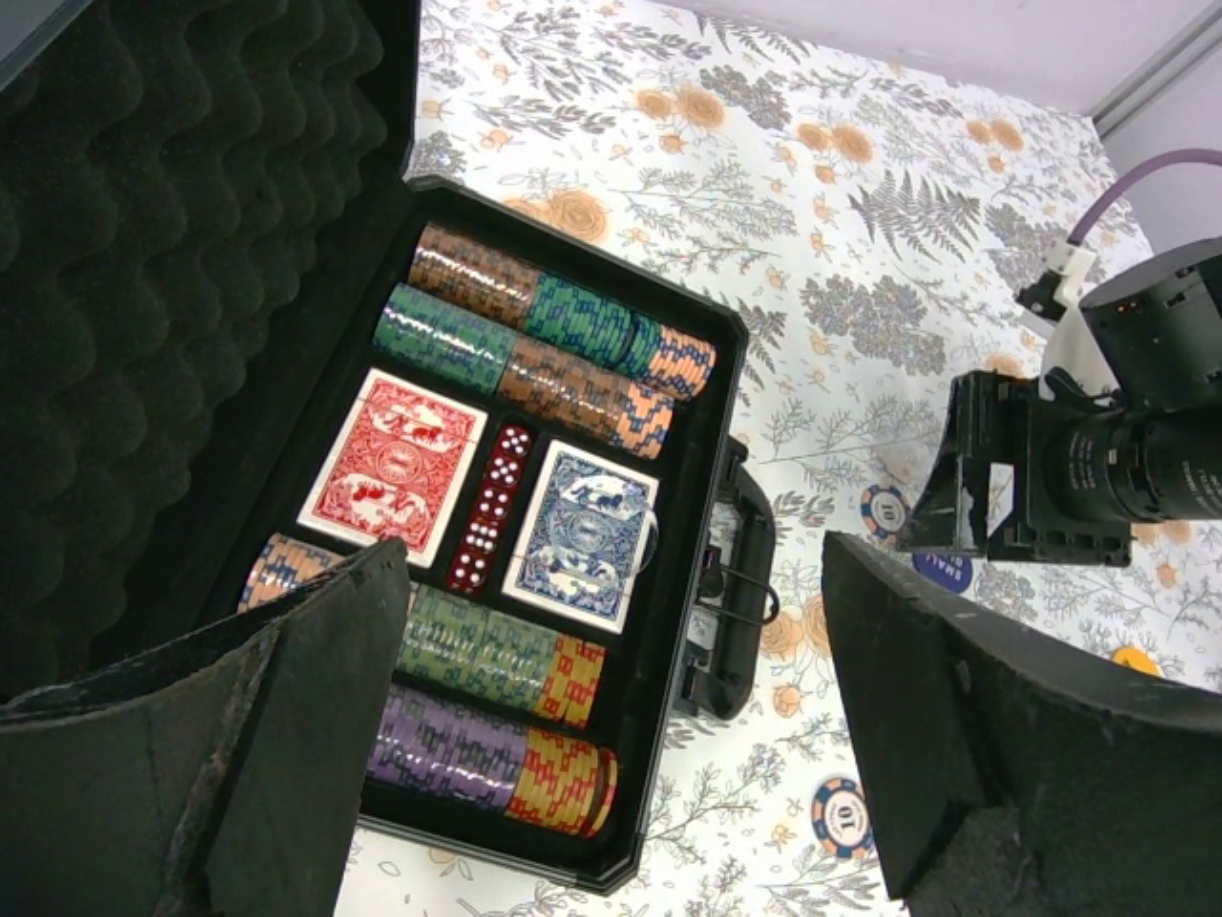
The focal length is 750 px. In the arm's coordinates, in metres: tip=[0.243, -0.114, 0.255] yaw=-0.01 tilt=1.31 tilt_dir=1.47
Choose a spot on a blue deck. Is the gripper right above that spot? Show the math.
Blue deck: pixel (583, 535)
Where the gripper would land: (452, 696)
Gap right in the image ≈ 0.061 m
Gap up in the image ≈ 0.084 m
Image right, in the arm's axes = (cos(yaw), sin(yaw)) = (cos(-0.01), sin(-0.01)) = (1.000, -0.010)
Image up, in the arm's axes = (-sin(yaw), cos(yaw)) = (0.010, 1.000)
Move = gap right * image right + gap up * image up = 0.061 * (1.000, -0.010) + 0.084 * (0.010, 1.000) = (0.062, 0.083) m
New position = tip + move = (0.243, -0.114) + (0.062, 0.083) = (0.305, -0.031) m
Distance to move = sqrt(0.062^2 + 0.083^2) = 0.104 m
Lined up (within 0.02 m)? 0.104 >= 0.02, so no
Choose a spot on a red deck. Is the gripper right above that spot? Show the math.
Red deck: pixel (392, 469)
Where the gripper would land: (452, 696)
Gap right in the image ≈ -0.039 m
Gap up in the image ≈ 0.107 m
Image right, in the arm's axes = (cos(yaw), sin(yaw)) = (cos(-0.01), sin(-0.01)) = (1.000, -0.010)
Image up, in the arm's axes = (-sin(yaw), cos(yaw)) = (0.010, 1.000)
Move = gap right * image right + gap up * image up = -0.039 * (1.000, -0.010) + 0.107 * (0.010, 1.000) = (-0.038, 0.107) m
New position = tip + move = (0.243, -0.114) + (-0.038, 0.107) = (0.205, -0.007) m
Distance to move = sqrt((-0.038)^2 + 0.107^2) = 0.114 m
Lined up (within 0.02 m)? 0.114 >= 0.02, so no
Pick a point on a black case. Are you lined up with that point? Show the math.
Black case: pixel (191, 287)
Where the gripper would land: (452, 696)
Gap right in the image ≈ -0.116 m
Gap up in the image ≈ 0.117 m
Image right, in the arm's axes = (cos(yaw), sin(yaw)) = (cos(-0.01), sin(-0.01)) = (1.000, -0.010)
Image up, in the arm's axes = (-sin(yaw), cos(yaw)) = (0.010, 1.000)
Move = gap right * image right + gap up * image up = -0.116 * (1.000, -0.010) + 0.117 * (0.010, 1.000) = (-0.115, 0.118) m
New position = tip + move = (0.243, -0.114) + (-0.115, 0.118) = (0.128, 0.004) m
Distance to move = sqrt((-0.115)^2 + 0.118^2) = 0.165 m
Lined up (within 0.02 m)? 0.165 >= 0.02, so no
